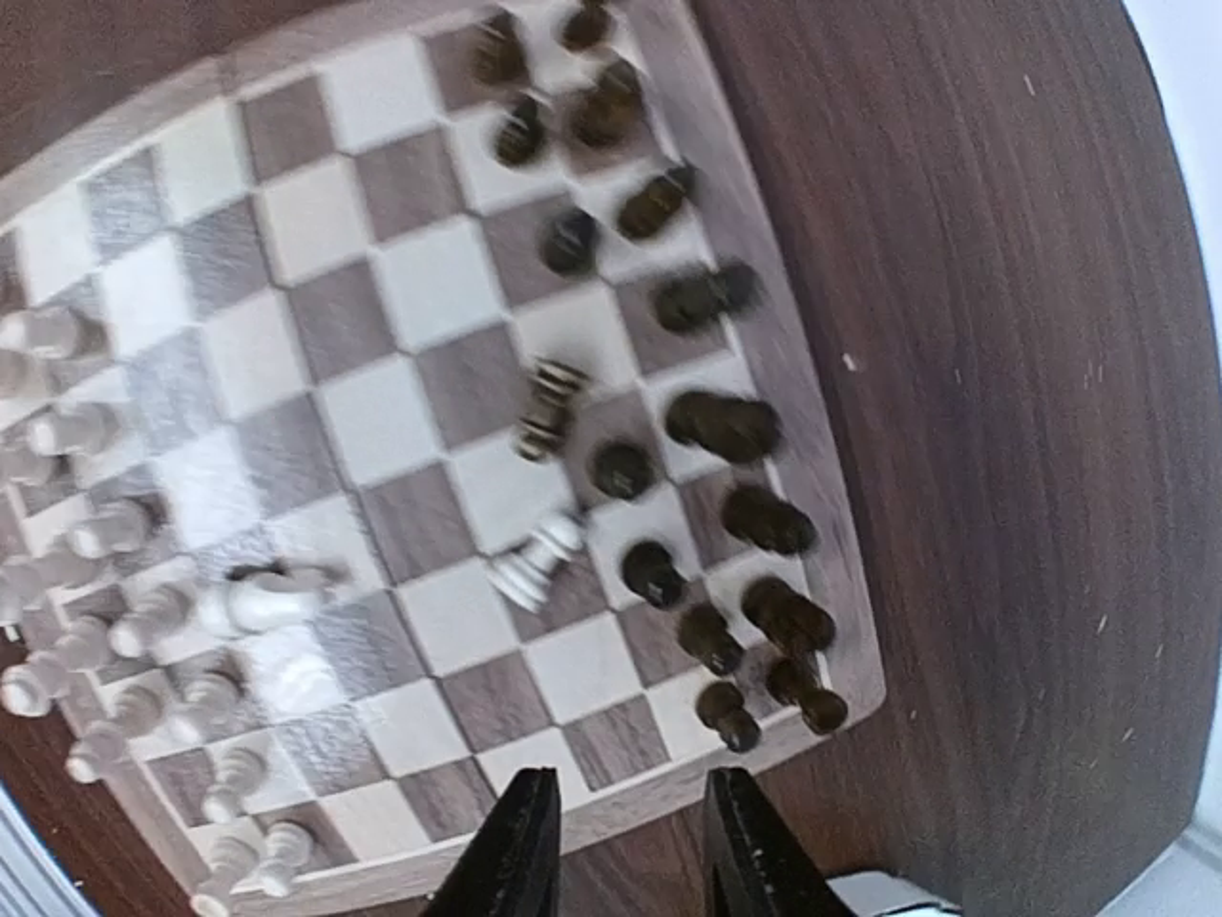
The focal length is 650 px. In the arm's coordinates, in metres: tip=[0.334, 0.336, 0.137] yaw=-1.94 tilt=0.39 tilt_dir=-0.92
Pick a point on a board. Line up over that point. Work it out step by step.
Board: pixel (298, 256)
Spot straight below the gripper: (559, 612)
Error right in the image ≈ -0.072 m
Error up in the image ≈ 0.105 m
Image right, in the arm's axes = (cos(yaw), sin(yaw)) = (cos(-1.94), sin(-1.94)) = (-0.361, -0.933)
Image up, in the arm's axes = (-sin(yaw), cos(yaw)) = (0.933, -0.361)
Move = error right × image right + error up × image up = -0.072 × (-0.361, -0.933) + 0.105 × (0.933, -0.361) = (0.124, 0.029) m
Target = tip + move = (0.334, 0.336) + (0.124, 0.029) = (0.458, 0.365) m
Length of the move = √(0.124² + 0.029²) = 0.127 m
Lined up to begin with (within 0.02 m)? 0.127 ≥ 0.02, so no
